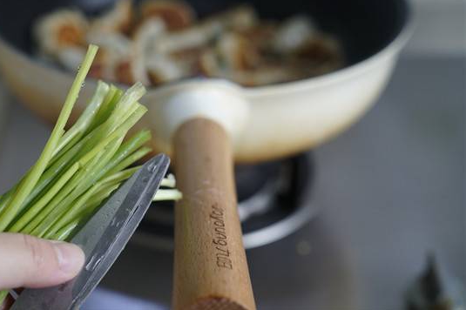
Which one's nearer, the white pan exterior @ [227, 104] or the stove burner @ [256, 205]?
The white pan exterior, it seems.
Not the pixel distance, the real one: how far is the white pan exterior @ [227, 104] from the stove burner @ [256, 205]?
Somewhere around 0.129 m.
